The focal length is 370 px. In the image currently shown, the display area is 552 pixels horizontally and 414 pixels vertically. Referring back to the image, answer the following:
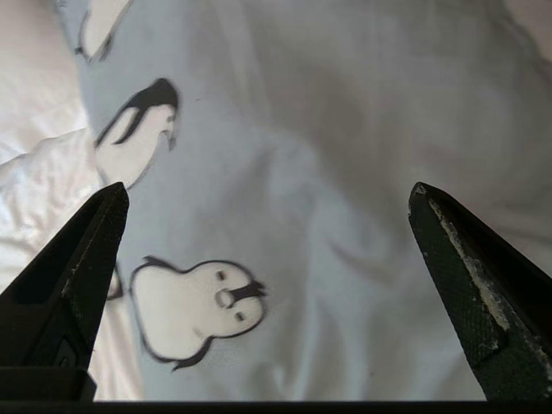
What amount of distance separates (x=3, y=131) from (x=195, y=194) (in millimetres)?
580

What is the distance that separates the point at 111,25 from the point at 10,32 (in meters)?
0.42

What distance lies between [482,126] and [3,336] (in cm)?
18.6

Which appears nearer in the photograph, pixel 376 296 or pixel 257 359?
pixel 376 296

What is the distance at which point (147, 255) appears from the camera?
235 millimetres

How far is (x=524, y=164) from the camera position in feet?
0.55

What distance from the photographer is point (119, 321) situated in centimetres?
49.8

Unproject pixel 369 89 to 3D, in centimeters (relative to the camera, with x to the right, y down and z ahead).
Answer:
(4.2, -5.3, 17.2)

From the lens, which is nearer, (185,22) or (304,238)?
(304,238)

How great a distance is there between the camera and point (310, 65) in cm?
18.0

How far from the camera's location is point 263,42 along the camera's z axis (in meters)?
0.19

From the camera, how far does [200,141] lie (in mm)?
198

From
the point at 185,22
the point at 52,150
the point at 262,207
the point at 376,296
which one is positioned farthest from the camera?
the point at 52,150

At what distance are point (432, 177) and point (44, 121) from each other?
25.30 inches

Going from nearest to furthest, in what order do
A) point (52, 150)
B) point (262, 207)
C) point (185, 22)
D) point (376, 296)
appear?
point (376, 296) → point (262, 207) → point (185, 22) → point (52, 150)

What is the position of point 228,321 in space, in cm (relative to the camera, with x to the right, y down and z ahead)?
(-2.6, 6.2, 19.9)

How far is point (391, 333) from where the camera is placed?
16.3cm

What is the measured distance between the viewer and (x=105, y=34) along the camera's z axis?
10.89 inches

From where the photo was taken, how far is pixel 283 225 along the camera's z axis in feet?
0.59

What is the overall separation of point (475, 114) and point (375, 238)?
7.4 centimetres

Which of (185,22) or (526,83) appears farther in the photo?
(185,22)

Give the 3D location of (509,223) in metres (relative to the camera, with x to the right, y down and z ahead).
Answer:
(0.096, 0.007, 0.162)

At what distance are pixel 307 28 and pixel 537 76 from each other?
109mm
